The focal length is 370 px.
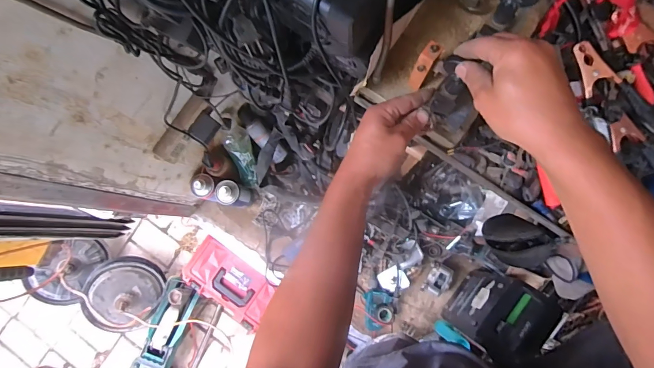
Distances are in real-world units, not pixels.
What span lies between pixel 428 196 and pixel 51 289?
1.299 meters

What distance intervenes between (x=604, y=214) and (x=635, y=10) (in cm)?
40.0

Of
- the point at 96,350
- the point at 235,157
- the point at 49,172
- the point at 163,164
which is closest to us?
the point at 49,172

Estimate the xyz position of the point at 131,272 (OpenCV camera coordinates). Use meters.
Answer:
(-0.665, 0.302, 1.246)

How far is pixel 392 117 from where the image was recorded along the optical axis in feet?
1.379

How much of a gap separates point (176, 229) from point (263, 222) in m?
0.533

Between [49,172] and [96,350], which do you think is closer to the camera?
[49,172]

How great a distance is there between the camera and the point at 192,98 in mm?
753

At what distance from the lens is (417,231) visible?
99.0 centimetres

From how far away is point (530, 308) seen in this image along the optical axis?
719 millimetres

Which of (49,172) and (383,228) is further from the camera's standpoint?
(383,228)

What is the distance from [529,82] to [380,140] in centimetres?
15.5

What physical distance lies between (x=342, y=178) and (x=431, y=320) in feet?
2.527

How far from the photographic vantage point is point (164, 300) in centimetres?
128.1

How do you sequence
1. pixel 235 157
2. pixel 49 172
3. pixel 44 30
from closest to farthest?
1. pixel 44 30
2. pixel 49 172
3. pixel 235 157

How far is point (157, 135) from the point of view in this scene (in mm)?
733

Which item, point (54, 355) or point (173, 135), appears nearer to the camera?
point (173, 135)

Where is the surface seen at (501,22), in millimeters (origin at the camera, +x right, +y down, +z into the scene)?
(201, -186, 421)

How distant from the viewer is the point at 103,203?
74.3cm

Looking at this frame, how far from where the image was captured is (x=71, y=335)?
1412mm

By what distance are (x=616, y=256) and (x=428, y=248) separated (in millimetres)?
778

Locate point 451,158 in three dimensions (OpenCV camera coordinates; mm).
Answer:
(181, -37, 529)

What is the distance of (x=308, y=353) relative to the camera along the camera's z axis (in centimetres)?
34.4
